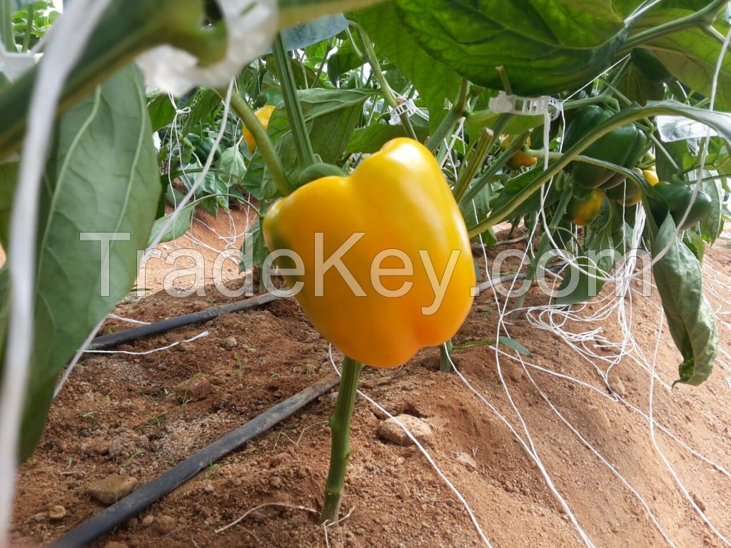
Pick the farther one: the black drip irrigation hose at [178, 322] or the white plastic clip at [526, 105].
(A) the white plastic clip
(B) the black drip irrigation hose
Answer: (B)
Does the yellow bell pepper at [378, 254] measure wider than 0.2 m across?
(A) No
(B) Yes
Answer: (A)
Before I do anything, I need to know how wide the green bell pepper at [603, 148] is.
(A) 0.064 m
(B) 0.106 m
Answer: (A)
